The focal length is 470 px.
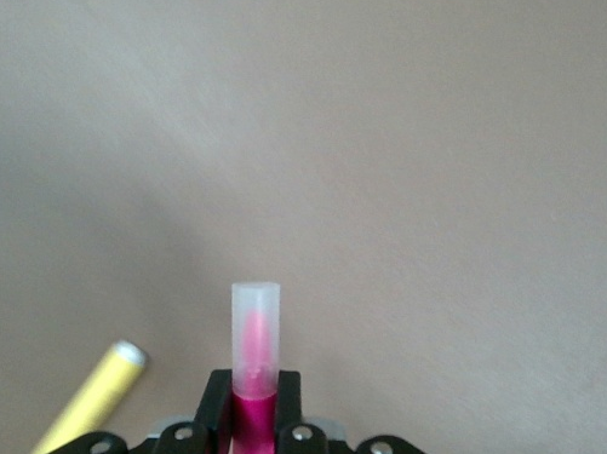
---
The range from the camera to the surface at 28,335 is 0.268 meters.
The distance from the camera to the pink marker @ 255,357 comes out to 0.144 meters.
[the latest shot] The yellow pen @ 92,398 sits 0.251 meters from the camera.
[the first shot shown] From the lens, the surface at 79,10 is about 0.291 meters away.
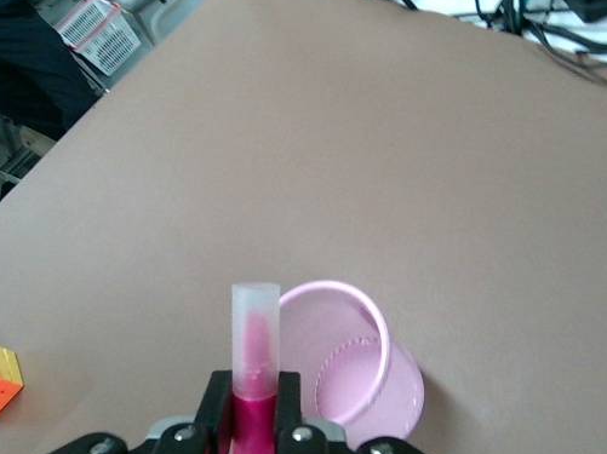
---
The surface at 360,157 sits 0.462 meters from the camera.
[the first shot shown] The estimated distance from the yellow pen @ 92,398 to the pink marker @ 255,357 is 0.157 meters.
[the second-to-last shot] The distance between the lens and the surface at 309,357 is 0.256 meters.
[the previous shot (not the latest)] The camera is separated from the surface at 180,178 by 0.274 meters.
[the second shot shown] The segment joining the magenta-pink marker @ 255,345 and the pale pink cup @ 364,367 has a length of 0.220 meters.
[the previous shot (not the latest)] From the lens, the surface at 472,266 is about 0.257 meters away.
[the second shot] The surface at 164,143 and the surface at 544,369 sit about 0.516 meters from each other.
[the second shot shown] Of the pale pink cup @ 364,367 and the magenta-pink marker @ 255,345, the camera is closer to the magenta-pink marker.
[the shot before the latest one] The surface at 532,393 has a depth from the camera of 0.247 meters.
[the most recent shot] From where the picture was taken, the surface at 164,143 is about 0.629 meters away.
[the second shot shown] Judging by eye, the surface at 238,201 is 0.506 meters from the camera.
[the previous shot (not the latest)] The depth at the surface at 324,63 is 0.276 meters.
